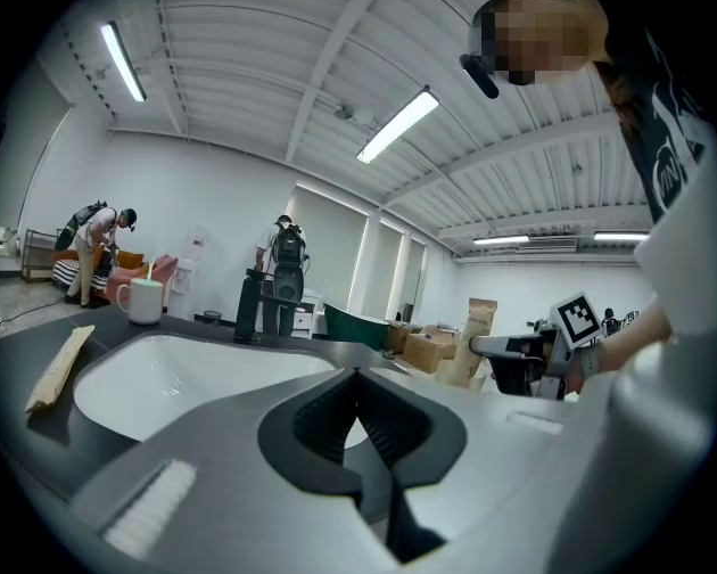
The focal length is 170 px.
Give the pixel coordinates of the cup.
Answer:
(141, 302)

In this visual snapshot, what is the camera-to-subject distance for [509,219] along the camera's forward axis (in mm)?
2555

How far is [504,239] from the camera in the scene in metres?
2.793

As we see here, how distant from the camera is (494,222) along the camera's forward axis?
9.225ft

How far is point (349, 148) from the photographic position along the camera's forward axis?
2059 mm

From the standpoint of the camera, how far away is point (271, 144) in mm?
2039

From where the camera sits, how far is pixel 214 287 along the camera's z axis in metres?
2.059

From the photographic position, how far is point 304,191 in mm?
2723

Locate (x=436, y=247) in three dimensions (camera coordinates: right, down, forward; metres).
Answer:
(2.095, -1.050, 4.326)

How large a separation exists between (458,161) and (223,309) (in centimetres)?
389.1

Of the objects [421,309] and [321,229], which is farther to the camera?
[421,309]

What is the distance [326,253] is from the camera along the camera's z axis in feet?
9.982

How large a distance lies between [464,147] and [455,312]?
162.23 inches

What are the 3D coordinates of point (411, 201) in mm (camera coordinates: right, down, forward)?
(1057, -1705, 3120)

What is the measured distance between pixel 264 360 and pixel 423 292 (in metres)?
4.232

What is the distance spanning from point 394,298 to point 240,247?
3.117m

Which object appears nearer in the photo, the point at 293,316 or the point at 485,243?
the point at 293,316

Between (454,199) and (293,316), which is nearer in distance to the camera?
(293,316)
